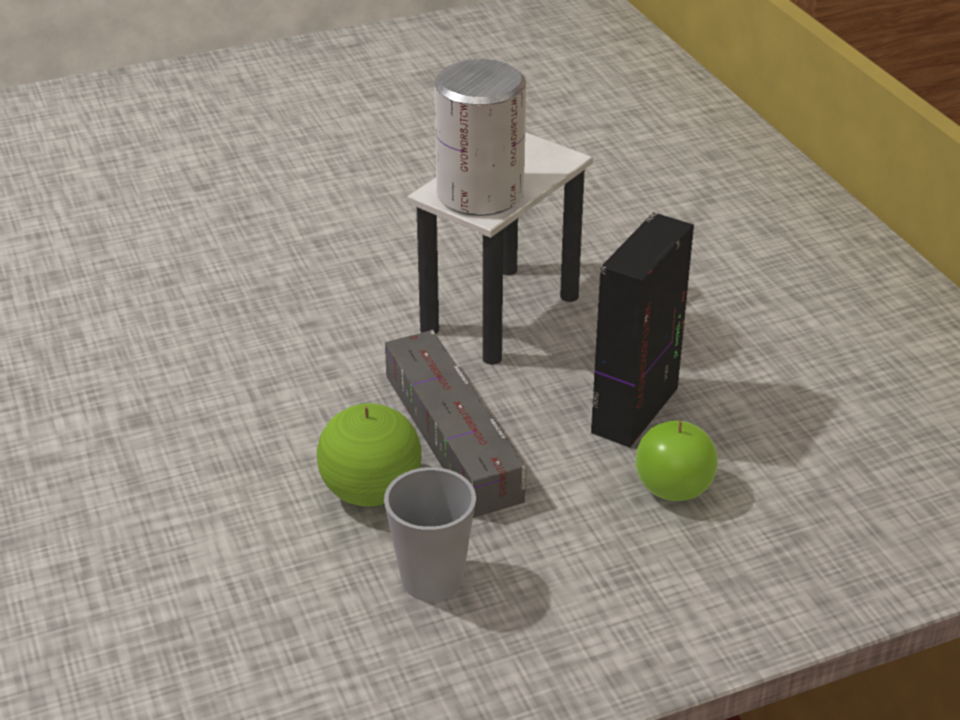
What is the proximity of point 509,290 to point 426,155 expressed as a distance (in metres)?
0.27

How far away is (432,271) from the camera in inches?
53.17

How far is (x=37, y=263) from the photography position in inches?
58.43

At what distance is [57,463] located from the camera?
1254 mm

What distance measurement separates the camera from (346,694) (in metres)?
1.06

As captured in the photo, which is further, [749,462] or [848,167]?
[848,167]

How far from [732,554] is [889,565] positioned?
0.12m

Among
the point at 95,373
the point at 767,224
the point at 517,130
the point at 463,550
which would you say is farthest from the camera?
the point at 767,224

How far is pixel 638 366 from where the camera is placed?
1220 millimetres

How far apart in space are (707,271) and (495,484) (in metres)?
0.39

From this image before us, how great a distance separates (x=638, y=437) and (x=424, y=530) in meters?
0.27

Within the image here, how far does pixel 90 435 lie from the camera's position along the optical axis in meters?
1.28

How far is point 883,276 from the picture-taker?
1.47 meters

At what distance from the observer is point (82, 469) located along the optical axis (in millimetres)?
1248

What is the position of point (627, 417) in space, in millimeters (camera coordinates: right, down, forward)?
(120, 47, 1251)

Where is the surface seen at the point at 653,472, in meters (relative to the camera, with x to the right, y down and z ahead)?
(0.134, 0.087, 1.189)

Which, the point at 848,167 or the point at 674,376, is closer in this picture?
the point at 674,376
